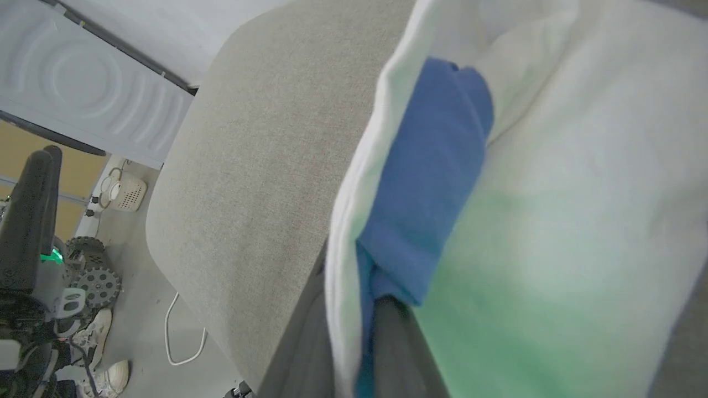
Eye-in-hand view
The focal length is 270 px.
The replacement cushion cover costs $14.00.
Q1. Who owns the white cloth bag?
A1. I can't tell from the photo who owns it.

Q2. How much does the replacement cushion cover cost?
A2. $14.00

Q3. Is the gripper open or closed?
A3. Closed on the white fabric's edge

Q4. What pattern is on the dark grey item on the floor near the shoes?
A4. Polka dots

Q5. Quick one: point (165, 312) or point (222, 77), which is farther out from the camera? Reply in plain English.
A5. I think point (165, 312).

